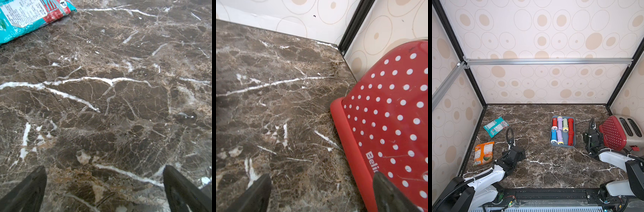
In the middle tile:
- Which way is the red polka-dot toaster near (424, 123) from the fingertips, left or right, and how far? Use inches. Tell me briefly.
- Looks like 4.2 inches right.
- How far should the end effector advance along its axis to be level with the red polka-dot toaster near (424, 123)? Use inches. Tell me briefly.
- 1.9 inches from the fingertips.
